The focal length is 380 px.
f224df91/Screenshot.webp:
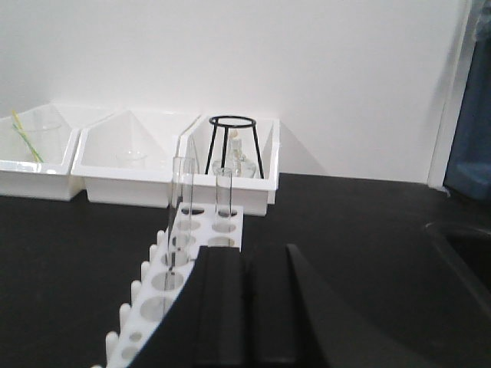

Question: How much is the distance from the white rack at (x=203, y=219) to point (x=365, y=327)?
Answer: 30.3 centimeters

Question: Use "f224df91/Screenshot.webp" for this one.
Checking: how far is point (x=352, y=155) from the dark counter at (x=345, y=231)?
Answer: 24.7 centimeters

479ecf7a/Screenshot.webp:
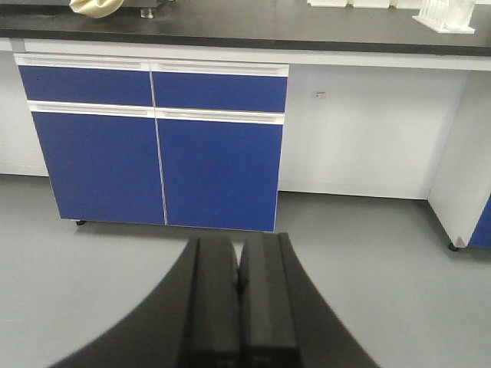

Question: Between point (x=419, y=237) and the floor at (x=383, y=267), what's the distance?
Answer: 24.1 centimeters

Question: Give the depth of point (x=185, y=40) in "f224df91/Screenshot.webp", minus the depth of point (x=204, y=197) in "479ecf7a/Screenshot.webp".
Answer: -54.6 centimeters

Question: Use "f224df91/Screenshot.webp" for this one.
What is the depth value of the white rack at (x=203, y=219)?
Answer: 37.0 centimeters

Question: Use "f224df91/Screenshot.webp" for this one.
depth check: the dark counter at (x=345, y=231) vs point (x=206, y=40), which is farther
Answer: point (x=206, y=40)

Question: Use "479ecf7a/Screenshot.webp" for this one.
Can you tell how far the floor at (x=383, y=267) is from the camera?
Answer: 128.2 centimeters

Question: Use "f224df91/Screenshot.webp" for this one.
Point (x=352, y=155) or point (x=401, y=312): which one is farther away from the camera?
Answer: point (x=352, y=155)

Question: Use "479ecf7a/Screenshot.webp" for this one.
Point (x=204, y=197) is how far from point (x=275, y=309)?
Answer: 119.4 centimeters

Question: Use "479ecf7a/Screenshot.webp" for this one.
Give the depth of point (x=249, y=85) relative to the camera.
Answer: 105.7 centimeters

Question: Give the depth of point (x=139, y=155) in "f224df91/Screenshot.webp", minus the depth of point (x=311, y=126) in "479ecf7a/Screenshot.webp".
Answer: -70.7 centimeters

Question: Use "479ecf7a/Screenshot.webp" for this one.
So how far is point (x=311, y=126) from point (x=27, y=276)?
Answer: 112.6 centimeters

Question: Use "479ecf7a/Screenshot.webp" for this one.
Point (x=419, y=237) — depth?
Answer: 141.3 centimeters

